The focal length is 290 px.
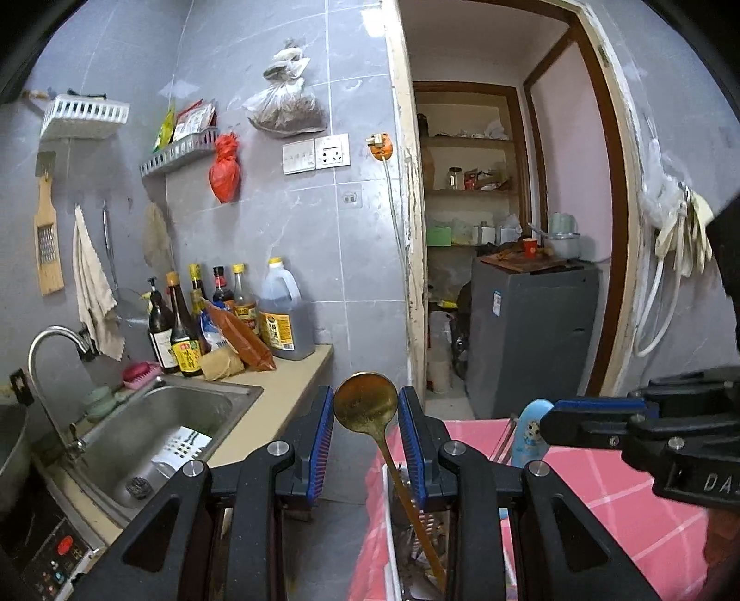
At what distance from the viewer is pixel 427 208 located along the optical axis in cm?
185.6

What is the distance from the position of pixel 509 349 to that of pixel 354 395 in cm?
111.8

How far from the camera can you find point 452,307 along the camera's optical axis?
1815 mm

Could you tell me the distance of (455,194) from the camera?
1.789m

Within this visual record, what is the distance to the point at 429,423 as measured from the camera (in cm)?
9.5

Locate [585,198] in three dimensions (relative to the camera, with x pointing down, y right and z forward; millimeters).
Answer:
(-595, 1058, 968)

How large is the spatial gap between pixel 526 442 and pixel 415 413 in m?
0.071

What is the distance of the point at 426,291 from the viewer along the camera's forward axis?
0.746 metres

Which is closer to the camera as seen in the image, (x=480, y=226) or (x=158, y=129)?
(x=158, y=129)

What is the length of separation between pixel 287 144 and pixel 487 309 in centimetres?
105.8

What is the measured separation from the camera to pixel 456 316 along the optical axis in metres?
1.701

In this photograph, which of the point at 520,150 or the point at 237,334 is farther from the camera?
the point at 520,150

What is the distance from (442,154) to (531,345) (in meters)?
1.464

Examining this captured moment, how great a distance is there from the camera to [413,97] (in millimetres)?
552

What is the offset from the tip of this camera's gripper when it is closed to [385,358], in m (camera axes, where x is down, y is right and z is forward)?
(0.064, 0.054, 0.637)

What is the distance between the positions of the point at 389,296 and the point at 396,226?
6.84 inches

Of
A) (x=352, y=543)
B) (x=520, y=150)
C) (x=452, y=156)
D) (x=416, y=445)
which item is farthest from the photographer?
(x=452, y=156)

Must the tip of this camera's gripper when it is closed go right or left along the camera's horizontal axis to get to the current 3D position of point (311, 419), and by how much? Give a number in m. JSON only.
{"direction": "left", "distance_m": 0.019}

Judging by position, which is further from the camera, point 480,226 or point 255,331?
point 480,226

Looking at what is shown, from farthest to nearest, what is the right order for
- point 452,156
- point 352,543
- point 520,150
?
point 452,156
point 520,150
point 352,543

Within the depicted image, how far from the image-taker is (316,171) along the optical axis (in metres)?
0.624

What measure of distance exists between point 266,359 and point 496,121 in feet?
6.748

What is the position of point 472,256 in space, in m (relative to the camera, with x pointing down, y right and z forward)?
(-0.456, 0.748, 1.858)

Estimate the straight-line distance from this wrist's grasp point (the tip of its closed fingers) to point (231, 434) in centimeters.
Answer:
41.8

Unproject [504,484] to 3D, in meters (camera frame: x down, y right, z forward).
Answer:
(0.047, 0.040, 0.065)

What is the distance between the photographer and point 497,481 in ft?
0.219

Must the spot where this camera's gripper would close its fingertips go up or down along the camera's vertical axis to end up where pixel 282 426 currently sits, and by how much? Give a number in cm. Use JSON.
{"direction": "down", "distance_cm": 14.9}
